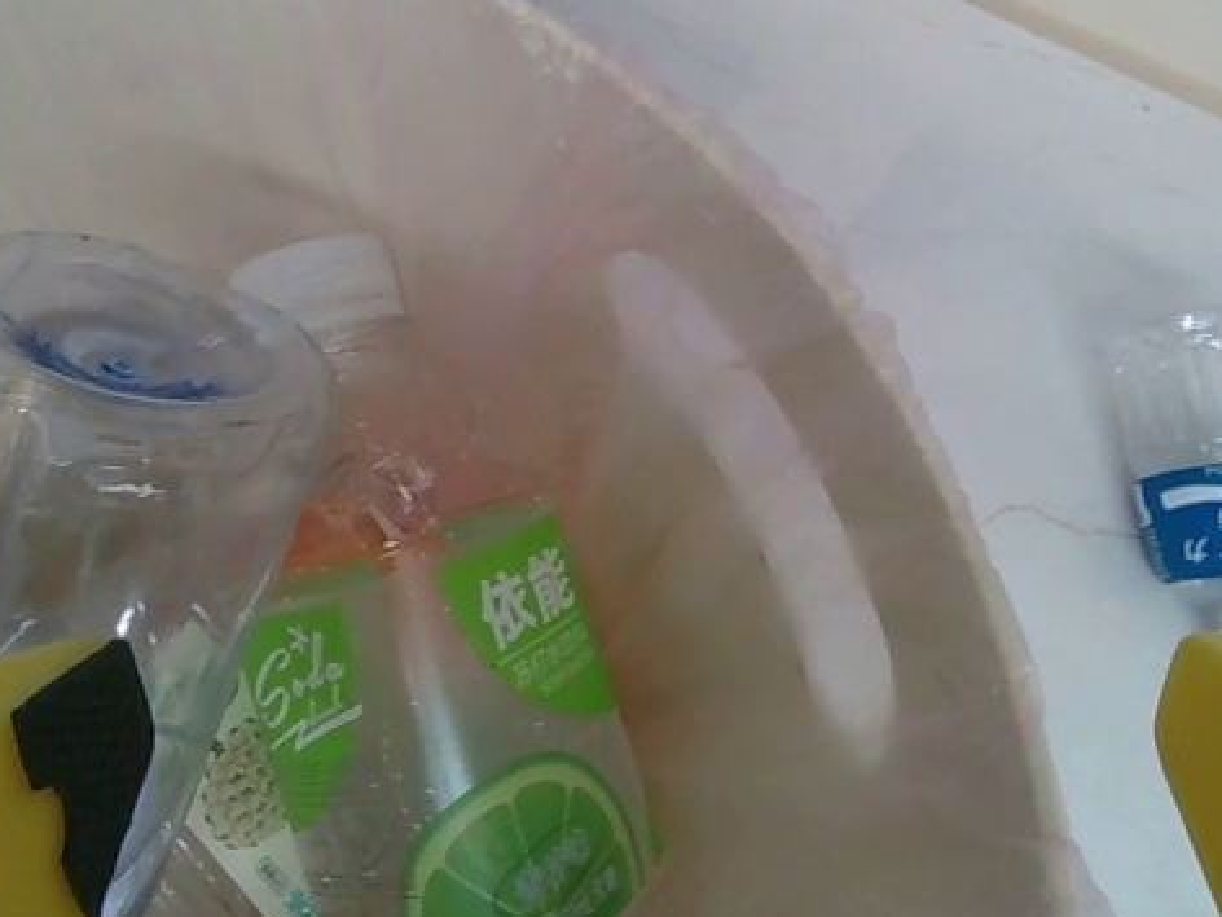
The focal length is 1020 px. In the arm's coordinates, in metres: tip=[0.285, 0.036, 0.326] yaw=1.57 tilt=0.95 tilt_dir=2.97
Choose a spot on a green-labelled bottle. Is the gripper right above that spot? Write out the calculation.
Green-labelled bottle: at (519, 724)
Where the gripper would land: (525, 761)
Error right in the image ≈ -0.002 m
Error up in the image ≈ 0.006 m
Image right, in the arm's axes = (cos(yaw), sin(yaw)) = (cos(1.57), sin(1.57)) = (0.001, 1.000)
Image up, in the arm's axes = (-sin(yaw), cos(yaw)) = (-1.000, 0.001)
Move = error right × image right + error up × image up = -0.002 × (0.001, 1.000) + 0.006 × (-1.000, 0.001) = (-0.006, -0.002) m
Goal = tip + move = (0.285, 0.036) + (-0.006, -0.002) = (0.279, 0.034) m
Length of the move = √((-0.006)² + (-0.002)²) = 0.006 m
Lined up (within 0.02 m)? 0.006 < 0.02, so yes
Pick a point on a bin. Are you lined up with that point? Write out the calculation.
Bin: at (687, 156)
Where the gripper would land: (525, 761)
Error right in the image ≈ 0.012 m
Error up in the image ≈ 0.078 m
Image right, in the arm's axes = (cos(yaw), sin(yaw)) = (cos(1.57), sin(1.57)) = (0.001, 1.000)
Image up, in the arm's axes = (-sin(yaw), cos(yaw)) = (-1.000, 0.001)
Move = error right × image right + error up × image up = 0.012 × (0.001, 1.000) + 0.078 × (-1.000, 0.001) = (-0.078, 0.012) m
Goal = tip + move = (0.285, 0.036) + (-0.078, 0.012) = (0.207, 0.048) m
Length of the move = √((-0.078)² + 0.012²) = 0.079 m
Lined up (within 0.02 m)? 0.079 ≥ 0.02, so no
